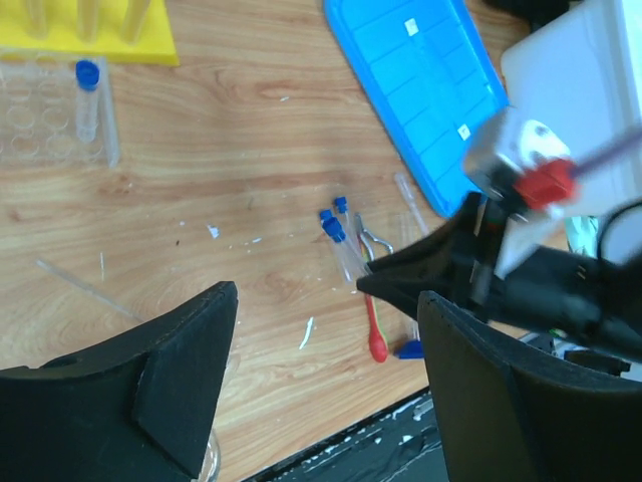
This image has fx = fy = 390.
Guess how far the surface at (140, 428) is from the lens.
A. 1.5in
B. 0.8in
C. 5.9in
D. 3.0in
D. 3.0in
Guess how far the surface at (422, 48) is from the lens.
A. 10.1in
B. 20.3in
B. 20.3in
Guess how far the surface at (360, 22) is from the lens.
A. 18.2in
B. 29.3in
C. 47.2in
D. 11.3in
A. 18.2in
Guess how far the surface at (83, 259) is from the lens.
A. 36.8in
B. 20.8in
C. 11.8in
C. 11.8in
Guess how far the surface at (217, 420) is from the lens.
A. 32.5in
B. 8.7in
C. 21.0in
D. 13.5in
D. 13.5in
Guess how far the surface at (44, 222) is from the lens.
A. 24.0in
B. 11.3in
B. 11.3in
